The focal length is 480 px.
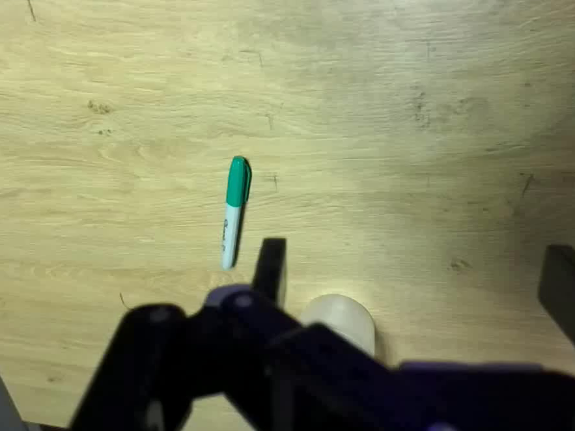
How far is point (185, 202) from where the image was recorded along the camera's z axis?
0.547 metres

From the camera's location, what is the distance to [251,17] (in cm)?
43.1

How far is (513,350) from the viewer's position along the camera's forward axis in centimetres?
49.9

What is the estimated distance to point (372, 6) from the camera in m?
0.395

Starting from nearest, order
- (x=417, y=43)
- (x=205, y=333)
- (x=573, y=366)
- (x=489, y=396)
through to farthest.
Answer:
1. (x=489, y=396)
2. (x=205, y=333)
3. (x=417, y=43)
4. (x=573, y=366)

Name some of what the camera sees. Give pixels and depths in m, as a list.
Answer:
- cup (344, 318): 0.503 m

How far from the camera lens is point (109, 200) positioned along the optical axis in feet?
1.905

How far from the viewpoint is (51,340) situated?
2.419 feet

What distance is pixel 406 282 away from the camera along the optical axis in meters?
0.502

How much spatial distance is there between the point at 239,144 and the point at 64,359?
1.587 ft

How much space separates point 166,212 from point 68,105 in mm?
155

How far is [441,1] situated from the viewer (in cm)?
37.8

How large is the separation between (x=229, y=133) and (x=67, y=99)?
0.622 feet

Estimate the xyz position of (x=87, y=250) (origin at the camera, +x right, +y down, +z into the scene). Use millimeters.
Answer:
(-255, 45, 629)

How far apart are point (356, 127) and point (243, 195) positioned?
0.453ft

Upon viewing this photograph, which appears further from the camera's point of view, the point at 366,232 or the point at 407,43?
the point at 366,232

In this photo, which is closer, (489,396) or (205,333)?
(489,396)

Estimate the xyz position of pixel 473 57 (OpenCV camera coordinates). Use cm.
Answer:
(15.4, -13.1, 38.8)
